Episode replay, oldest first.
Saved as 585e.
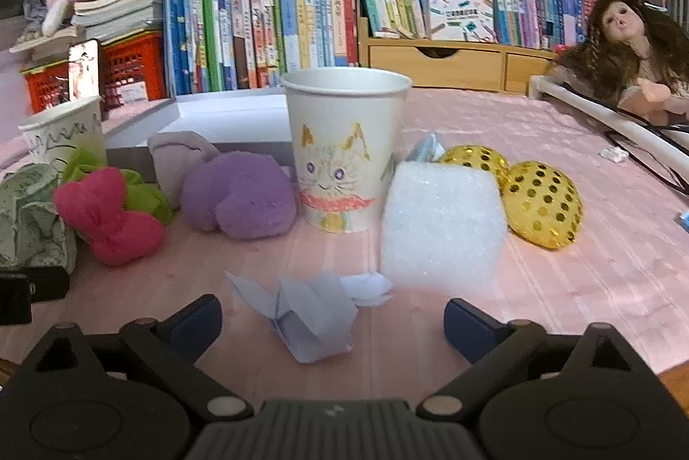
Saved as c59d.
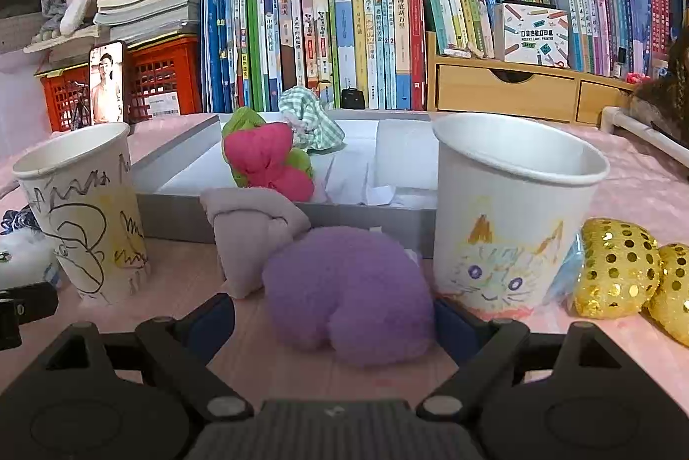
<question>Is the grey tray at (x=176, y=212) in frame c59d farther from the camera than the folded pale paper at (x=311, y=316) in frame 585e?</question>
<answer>yes</answer>
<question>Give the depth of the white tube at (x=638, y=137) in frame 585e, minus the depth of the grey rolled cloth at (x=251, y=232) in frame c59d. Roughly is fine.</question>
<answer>121 mm</answer>
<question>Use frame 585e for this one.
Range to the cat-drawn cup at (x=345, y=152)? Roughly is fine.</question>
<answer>192 mm</answer>
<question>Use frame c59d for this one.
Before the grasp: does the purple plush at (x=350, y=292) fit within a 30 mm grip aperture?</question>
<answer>no</answer>
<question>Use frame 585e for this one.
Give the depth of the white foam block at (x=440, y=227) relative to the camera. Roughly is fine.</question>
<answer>154 mm</answer>
